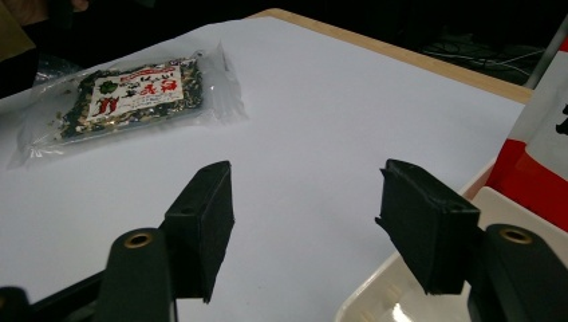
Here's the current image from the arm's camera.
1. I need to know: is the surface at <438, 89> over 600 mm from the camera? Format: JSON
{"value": false}
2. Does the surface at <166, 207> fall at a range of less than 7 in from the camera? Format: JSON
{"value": false}
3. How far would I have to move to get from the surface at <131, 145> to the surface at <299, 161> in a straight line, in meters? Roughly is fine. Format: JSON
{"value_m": 0.20}
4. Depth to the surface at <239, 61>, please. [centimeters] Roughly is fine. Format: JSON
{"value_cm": 46}
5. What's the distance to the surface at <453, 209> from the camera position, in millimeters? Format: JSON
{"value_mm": 67}
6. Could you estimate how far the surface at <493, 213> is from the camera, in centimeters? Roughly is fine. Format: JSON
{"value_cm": 18}
